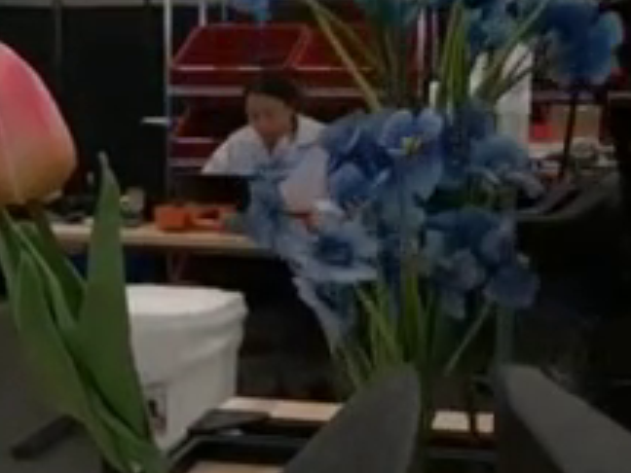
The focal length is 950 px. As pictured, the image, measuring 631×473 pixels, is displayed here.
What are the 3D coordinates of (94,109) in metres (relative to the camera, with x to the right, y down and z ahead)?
(-0.902, -0.523, 3.992)

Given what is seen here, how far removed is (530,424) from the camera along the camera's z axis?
0.287 ft

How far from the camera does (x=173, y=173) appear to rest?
3569 millimetres

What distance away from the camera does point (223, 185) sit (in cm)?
325.5

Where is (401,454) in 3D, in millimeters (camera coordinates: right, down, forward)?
(7, 19, 80)

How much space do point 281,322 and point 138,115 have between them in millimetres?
1172

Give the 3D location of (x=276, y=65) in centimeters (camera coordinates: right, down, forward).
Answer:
(-14.1, -64.0, 358.7)

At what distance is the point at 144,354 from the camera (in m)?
2.545

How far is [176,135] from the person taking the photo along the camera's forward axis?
364.1cm

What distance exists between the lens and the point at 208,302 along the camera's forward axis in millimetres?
2644

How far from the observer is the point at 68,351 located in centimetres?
31.9

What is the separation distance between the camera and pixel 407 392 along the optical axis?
0.097 meters

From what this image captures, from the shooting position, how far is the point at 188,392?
262.4 cm

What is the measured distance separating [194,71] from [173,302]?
4.222 ft
